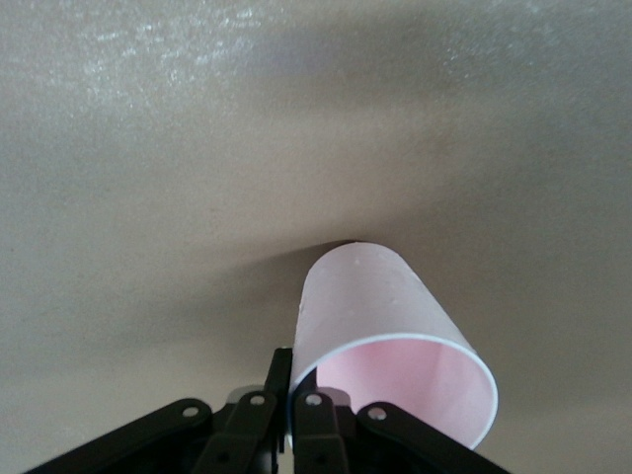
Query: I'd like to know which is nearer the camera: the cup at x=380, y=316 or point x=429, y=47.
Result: The cup at x=380, y=316
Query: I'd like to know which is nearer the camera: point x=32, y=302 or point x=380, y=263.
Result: Point x=380, y=263
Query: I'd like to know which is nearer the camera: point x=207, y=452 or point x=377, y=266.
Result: Point x=207, y=452
